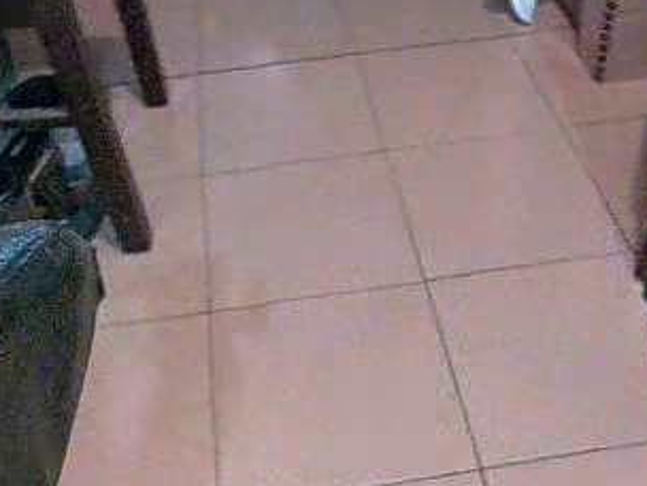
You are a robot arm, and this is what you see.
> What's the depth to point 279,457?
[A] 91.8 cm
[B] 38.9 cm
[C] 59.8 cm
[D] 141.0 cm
[A] 91.8 cm
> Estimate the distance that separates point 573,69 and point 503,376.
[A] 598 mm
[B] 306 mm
[A] 598 mm
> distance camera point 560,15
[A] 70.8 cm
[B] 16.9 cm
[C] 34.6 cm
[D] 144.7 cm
[D] 144.7 cm
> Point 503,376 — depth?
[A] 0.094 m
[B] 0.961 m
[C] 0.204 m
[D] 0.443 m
[B] 0.961 m
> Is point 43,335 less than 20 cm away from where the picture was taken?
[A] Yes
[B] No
[A] Yes
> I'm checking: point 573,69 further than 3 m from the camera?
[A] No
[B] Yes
[A] No
